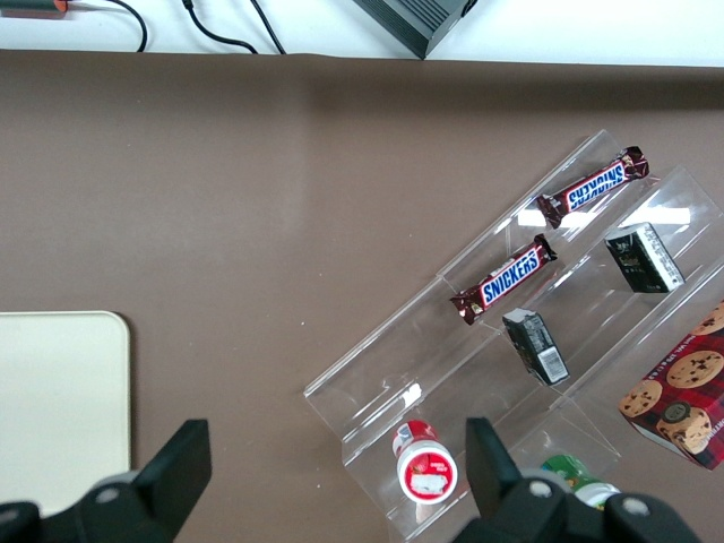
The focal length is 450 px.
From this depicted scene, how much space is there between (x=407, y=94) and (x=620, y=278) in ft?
1.221

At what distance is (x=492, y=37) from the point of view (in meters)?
0.625

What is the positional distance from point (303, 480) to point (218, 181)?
412 mm

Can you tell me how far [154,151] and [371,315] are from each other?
14.14 inches

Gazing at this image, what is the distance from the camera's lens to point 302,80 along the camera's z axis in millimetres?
605

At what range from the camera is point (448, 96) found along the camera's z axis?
61.7 cm

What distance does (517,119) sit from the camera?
61.9 centimetres

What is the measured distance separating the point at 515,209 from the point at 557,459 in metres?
0.311

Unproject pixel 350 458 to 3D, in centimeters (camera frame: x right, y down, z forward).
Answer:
(-2.2, 22.6, 53.4)

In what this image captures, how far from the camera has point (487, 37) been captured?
0.625 meters

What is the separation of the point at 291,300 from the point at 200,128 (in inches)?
10.14

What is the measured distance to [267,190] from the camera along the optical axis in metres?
0.600

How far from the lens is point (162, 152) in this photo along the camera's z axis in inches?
23.43

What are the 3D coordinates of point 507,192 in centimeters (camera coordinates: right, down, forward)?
(18.9, -10.3, 61.4)

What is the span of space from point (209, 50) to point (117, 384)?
1.498ft

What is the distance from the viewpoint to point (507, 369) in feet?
1.947

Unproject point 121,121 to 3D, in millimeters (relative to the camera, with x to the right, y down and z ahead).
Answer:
(-324, -192, 593)

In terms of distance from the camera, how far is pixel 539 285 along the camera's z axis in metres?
0.585
